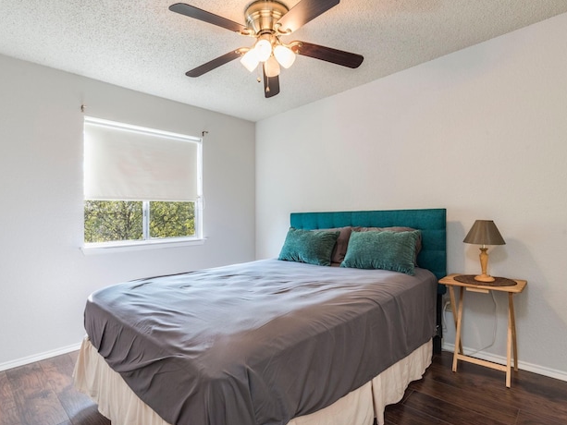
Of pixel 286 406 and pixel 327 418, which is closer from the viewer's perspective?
pixel 286 406

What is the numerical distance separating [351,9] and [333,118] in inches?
59.8

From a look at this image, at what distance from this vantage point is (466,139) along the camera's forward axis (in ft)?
8.55

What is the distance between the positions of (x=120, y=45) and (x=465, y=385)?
3577mm

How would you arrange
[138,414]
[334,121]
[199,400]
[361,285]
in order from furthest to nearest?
[334,121] → [361,285] → [138,414] → [199,400]

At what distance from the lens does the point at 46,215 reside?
110 inches

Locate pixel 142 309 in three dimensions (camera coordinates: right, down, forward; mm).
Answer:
(-733, 509, 1619)

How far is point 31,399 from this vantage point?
205 cm

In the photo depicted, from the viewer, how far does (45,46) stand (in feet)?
8.18

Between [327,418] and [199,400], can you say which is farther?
[327,418]

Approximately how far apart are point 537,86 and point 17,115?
4142 mm

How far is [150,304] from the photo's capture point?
1695 mm

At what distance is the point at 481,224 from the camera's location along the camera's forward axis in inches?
88.9

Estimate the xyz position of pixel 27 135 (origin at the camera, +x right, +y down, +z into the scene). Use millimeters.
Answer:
(-2212, -665, 2706)

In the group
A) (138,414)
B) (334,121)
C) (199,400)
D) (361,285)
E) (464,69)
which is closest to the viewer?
(199,400)

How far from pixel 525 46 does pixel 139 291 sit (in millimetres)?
3251

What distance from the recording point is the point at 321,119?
145 inches

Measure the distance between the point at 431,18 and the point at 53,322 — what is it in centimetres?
394

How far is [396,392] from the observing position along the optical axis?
6.24 feet

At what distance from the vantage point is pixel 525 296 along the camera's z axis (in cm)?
232

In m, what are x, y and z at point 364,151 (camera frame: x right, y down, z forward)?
(0.85, -0.63, 3.27)

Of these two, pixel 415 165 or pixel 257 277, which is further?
pixel 415 165

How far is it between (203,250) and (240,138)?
1632 millimetres
